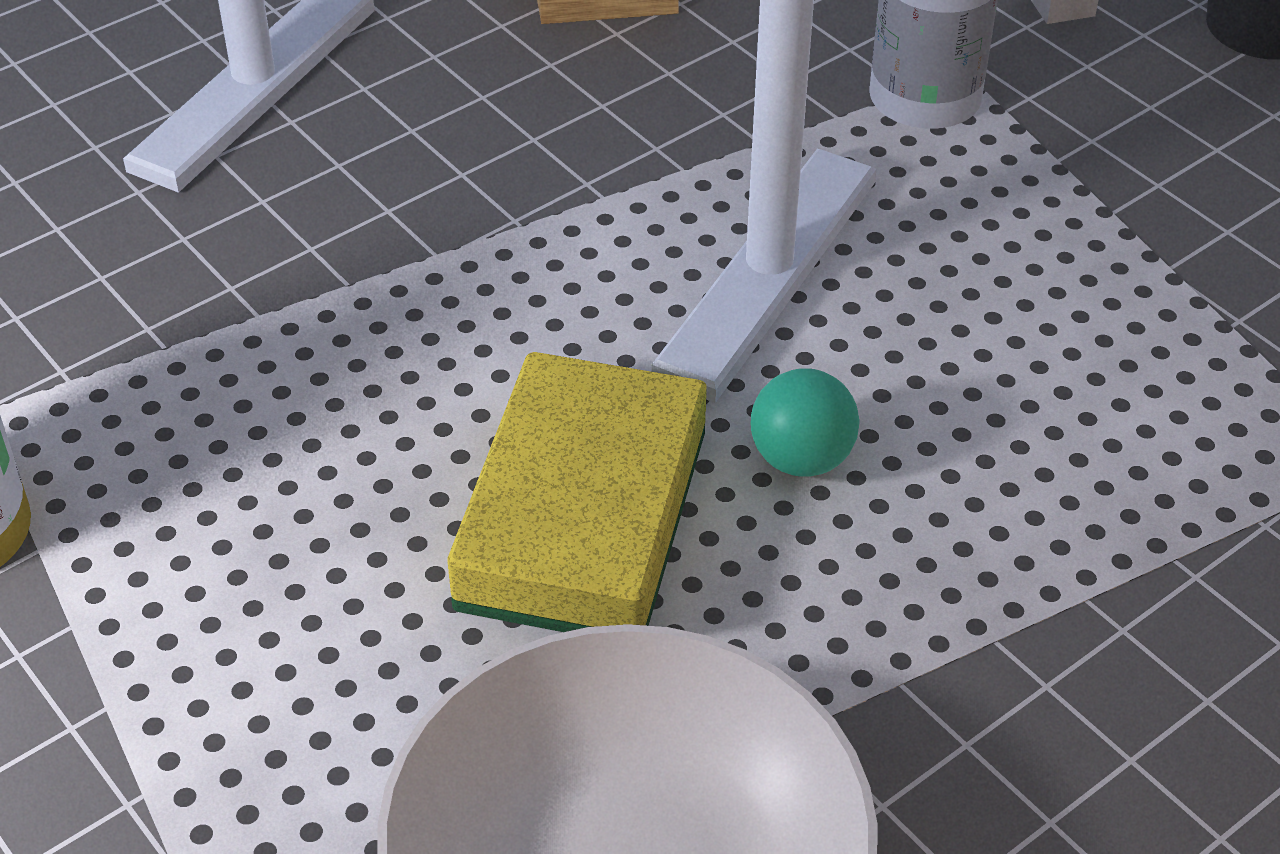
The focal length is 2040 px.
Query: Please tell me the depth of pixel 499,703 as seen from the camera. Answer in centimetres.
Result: 70.6
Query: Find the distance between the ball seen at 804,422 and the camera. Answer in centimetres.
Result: 78.4
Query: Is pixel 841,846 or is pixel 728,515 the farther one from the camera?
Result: pixel 728,515
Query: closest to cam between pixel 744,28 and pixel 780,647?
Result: pixel 780,647
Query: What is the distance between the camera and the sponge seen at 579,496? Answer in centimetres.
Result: 76.7
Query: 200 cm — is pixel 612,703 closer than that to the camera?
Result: yes
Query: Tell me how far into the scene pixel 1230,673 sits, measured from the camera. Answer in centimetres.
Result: 75.0
